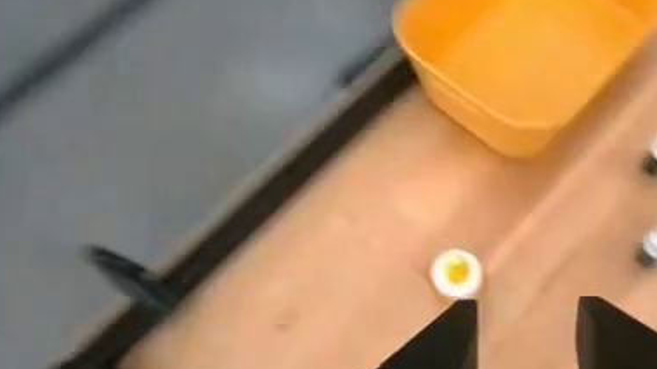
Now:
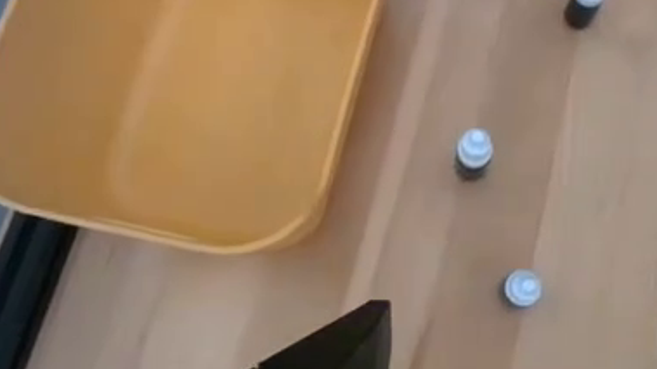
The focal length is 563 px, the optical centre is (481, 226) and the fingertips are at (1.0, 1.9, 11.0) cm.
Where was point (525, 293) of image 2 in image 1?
out of view
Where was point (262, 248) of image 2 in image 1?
[519, 134]
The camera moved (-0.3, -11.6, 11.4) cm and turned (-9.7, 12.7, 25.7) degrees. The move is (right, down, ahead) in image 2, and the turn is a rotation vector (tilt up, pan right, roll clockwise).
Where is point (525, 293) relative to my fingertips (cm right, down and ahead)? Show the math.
Same point in image 1: out of view, so can't triangulate
Depth ≈ 27.7 cm
Right of the camera = (x − centre x) × depth ÷ focal length = (525 − 481) × 27.7 ÷ 563 = 2.2 cm
Down from the camera = (y − centre y) × depth ÷ focal length = (293 − 226) × 27.7 ÷ 563 = 3.3 cm
From the fingertips = (right, down, depth) − fingertips = (2.2, 3.3, 27.7) − (1.0, 1.9, 11.0) = (1.2, 1.4, 16.7) cm
Between the fingers? no
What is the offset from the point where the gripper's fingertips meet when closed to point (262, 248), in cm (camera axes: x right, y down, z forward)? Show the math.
Same point in image 1: (519, 134)
Lens distortion: small
With the camera's turn undone = (519, 134) rotated by (9.7, -12.7, -25.7) degrees = (327, 53)
Shift in y = 53 − 248 = -195 px
Pixels from centre = 53 − 226 = -173 px
Depth = (focal length × move down − pixels from centre × move ahead) ÷ shift = (563 × (-11.6) − (-173) × 11.4) ÷ (-195) = (-6530.8 − (-1972.2)) ÷ (-195) = -4558.6 ÷ (-195) = 23.4 cm
Right of the camera = (x − centre x) × depth ÷ focal length = (262 − 481) × 23.4 ÷ 563 = -9.1 cm
Down from the camera = (y − centre y) × depth ÷ focal length = (248 − 226) × 23.4 ÷ 563 = 0.9 cm
From the fingertips = (right, down, depth) − fingertips = (-9.1, 0.9, 23.4) − (1.0, 1.9, 11.0) = (-10.1, -1.0, 12.4) cm
Between the fingers? no
